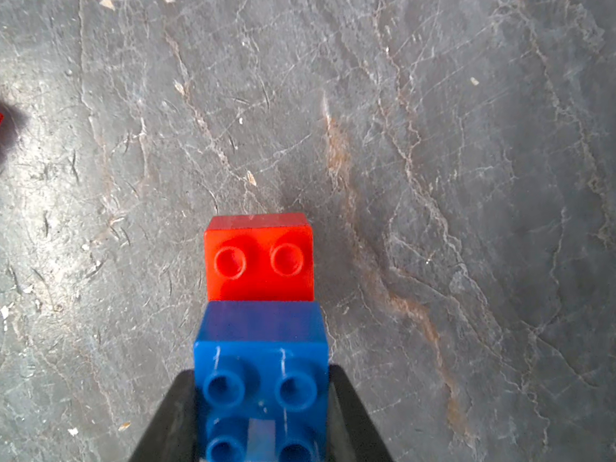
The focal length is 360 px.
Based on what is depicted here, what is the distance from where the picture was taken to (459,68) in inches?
6.31

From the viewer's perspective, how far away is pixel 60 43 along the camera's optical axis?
0.425ft

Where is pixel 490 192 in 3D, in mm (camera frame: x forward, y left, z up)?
(176, -81, 18)

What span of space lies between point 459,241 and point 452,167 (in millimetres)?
33

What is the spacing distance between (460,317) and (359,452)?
133 mm

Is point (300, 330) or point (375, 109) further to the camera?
point (375, 109)

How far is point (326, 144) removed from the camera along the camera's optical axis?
0.16 m

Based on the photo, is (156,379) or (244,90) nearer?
(244,90)

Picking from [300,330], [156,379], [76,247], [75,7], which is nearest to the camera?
[300,330]

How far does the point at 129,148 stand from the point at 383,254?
4.81 inches

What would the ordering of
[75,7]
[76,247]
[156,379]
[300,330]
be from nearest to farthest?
[300,330] → [75,7] → [76,247] → [156,379]

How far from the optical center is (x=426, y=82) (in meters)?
0.16

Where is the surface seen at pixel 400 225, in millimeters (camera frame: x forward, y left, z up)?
(173, -41, 3)

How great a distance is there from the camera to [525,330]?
0.647ft

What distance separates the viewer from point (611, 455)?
8.80 inches

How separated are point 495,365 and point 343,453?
149 millimetres

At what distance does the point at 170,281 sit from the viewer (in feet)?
0.53

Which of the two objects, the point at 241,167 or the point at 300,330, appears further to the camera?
the point at 241,167

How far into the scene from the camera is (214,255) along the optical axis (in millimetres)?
99

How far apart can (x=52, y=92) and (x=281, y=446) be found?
0.485ft

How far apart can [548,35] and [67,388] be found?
0.862ft

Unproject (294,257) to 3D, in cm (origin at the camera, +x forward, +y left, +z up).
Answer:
(10.3, 0.4, -0.6)

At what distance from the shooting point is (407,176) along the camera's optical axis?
168 millimetres
